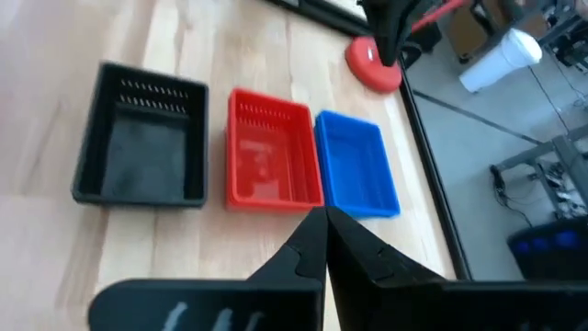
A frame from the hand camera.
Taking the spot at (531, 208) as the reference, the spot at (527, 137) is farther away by 76 cm.
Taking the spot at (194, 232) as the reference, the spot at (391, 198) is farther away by 9 cm.
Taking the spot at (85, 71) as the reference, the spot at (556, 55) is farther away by 490 cm.
